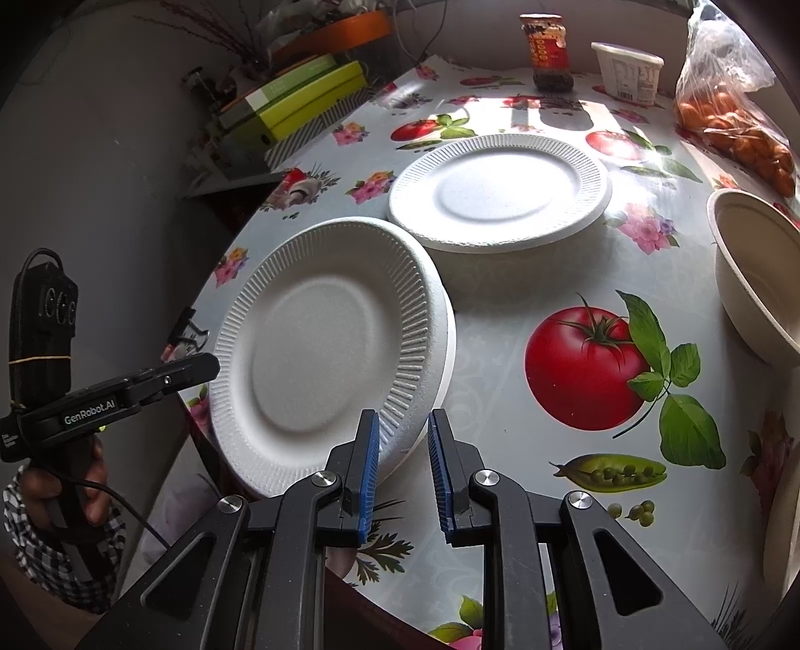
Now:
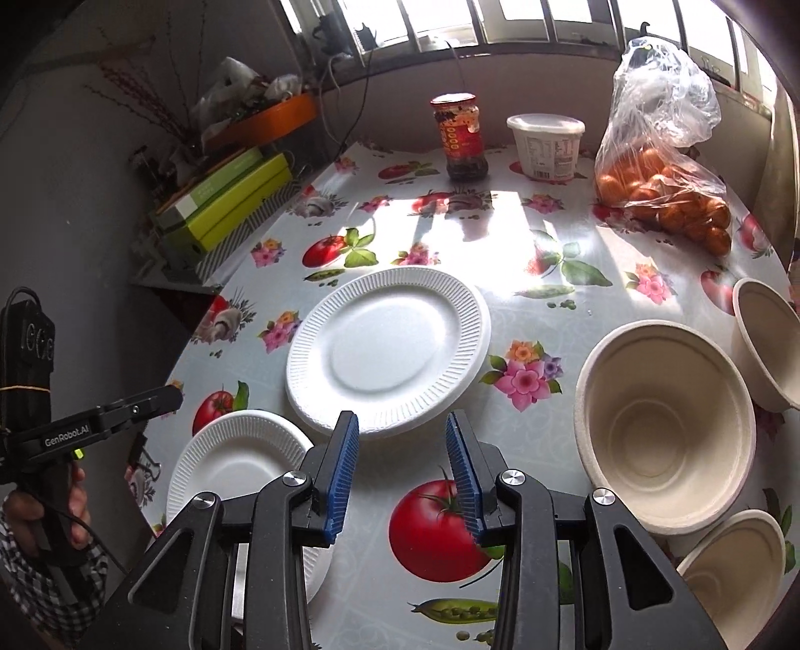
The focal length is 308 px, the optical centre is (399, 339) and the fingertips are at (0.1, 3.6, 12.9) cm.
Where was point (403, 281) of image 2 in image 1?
[512, 144]
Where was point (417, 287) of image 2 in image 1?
[528, 149]
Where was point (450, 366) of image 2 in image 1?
[577, 200]
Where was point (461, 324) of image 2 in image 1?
[581, 176]
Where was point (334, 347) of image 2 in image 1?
[443, 189]
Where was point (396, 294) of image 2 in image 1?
[505, 153]
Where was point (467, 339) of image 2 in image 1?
[589, 183]
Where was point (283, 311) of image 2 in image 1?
[374, 172]
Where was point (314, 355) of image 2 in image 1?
[419, 192]
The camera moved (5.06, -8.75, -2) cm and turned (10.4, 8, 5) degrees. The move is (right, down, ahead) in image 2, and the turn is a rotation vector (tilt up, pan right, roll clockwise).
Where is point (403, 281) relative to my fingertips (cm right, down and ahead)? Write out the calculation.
Same point in image 1: (512, 144)
Lens distortion: too large to triangulate
Depth ≈ 29.2 cm
Right of the camera = (x - centre x) · depth / focal length = (403 - 399) · 29.2 / 308 = 0.4 cm
Down from the camera = (y - centre y) · depth / focal length = (281 - 339) · 29.2 / 308 = -5.5 cm
Offset = (right, down, depth) - fingertips = (0.4, -5.5, 29.2) - (0.1, 3.6, 12.9) = (0.3, -9.1, 16.3) cm
Between the fingers? no
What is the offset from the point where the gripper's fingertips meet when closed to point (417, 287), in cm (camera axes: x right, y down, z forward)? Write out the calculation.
Same point in image 1: (528, 149)
Lens distortion: too large to triangulate
Depth ≈ 28.2 cm
Right of the camera = (x - centre x) · depth / focal length = (417 - 399) · 28.2 / 308 = 1.6 cm
Down from the camera = (y - centre y) · depth / focal length = (287 - 339) · 28.2 / 308 = -4.8 cm
Offset = (right, down, depth) - fingertips = (1.6, -4.8, 28.2) - (0.1, 3.6, 12.9) = (1.5, -8.4, 15.3) cm
Between the fingers? no
